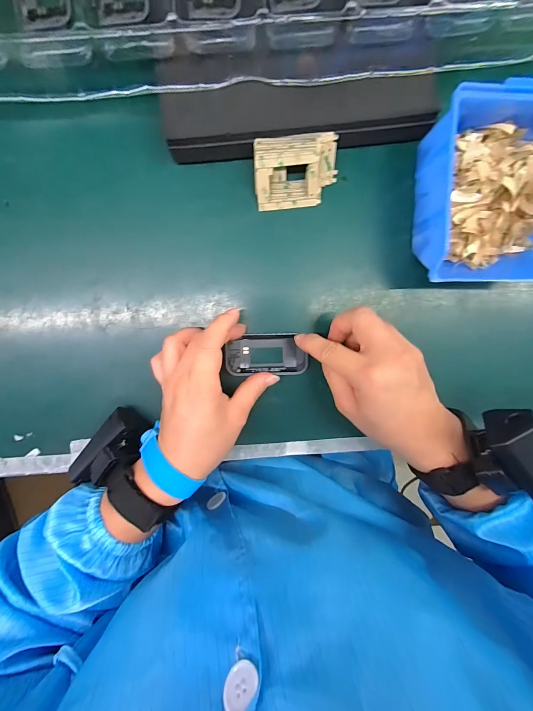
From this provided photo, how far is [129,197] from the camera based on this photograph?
277 millimetres

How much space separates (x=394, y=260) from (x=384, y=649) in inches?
11.10

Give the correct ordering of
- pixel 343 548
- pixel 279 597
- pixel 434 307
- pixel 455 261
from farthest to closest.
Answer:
pixel 434 307 > pixel 455 261 > pixel 343 548 > pixel 279 597

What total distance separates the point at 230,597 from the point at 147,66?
0.367 m

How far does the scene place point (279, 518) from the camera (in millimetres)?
248

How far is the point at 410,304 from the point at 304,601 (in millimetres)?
254

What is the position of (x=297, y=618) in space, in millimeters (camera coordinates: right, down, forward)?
(16, 141, 170)

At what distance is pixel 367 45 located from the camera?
23.8 cm

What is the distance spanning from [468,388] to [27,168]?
0.458m

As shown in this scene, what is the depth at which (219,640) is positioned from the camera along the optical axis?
16.6 centimetres

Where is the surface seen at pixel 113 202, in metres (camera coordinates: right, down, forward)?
(-0.134, -0.134, 0.278)

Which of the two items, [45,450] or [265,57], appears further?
[45,450]

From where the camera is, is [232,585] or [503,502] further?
[503,502]

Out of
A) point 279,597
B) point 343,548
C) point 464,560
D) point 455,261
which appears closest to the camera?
point 279,597

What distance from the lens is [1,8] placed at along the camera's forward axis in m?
0.215

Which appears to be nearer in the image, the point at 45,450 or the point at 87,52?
the point at 87,52

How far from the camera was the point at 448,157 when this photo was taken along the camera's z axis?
228 millimetres

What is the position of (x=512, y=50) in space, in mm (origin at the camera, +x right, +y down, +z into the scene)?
(190, -236, 244)

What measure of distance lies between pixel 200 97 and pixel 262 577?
33.8 centimetres

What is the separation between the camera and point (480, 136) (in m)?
0.248

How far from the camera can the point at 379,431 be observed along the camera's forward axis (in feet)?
0.804

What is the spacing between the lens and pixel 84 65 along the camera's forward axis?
9.10 inches

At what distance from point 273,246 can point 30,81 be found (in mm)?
216
